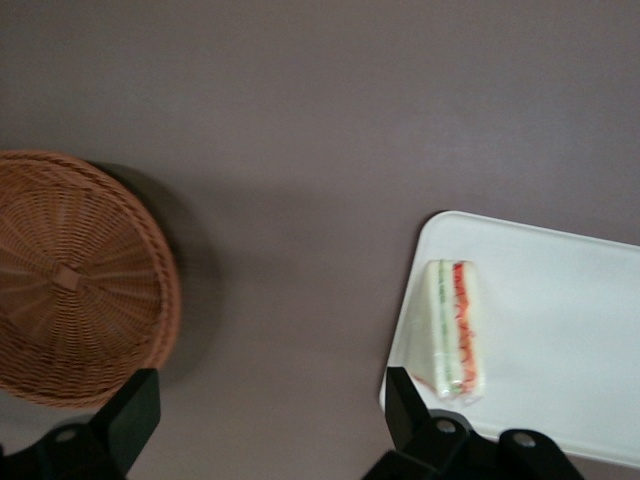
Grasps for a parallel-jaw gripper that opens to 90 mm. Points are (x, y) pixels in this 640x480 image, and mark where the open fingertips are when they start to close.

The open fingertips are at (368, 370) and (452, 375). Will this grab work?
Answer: No

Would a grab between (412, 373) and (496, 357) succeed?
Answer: Yes

